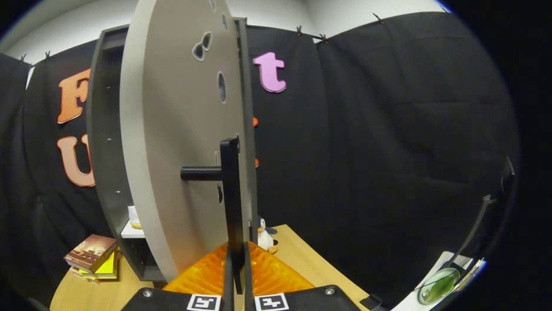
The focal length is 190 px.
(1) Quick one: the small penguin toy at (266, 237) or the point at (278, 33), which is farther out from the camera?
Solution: The point at (278, 33)
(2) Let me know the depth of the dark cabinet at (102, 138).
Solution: Around 0.306m
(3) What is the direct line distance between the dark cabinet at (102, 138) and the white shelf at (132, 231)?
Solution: Around 0.266m
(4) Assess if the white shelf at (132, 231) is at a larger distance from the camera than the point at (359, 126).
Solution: Nope
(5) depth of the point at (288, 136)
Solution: Around 1.044m
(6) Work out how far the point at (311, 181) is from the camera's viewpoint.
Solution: Around 1.146m
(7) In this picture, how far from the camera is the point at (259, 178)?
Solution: Around 1.017m
